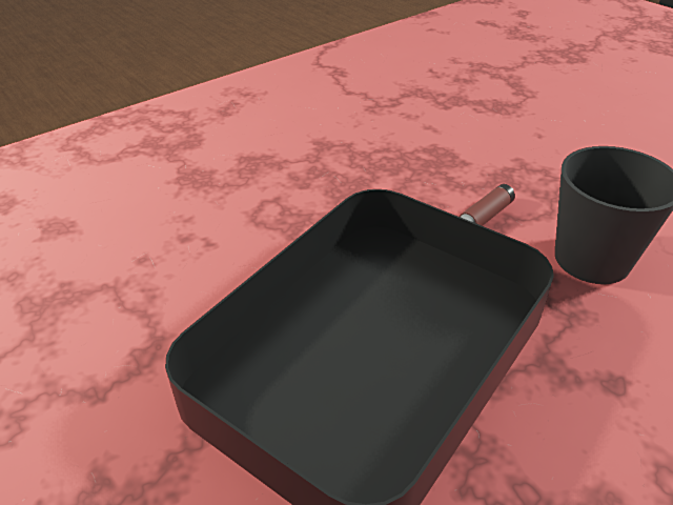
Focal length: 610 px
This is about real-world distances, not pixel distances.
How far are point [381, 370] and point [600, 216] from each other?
~18 cm
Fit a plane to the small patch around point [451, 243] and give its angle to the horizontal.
~90°
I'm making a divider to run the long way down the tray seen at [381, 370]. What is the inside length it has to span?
~23 cm
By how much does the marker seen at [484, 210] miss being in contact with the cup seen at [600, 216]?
~5 cm
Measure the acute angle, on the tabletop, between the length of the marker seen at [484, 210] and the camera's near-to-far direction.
~44°
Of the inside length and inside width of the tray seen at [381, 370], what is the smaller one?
~16 cm
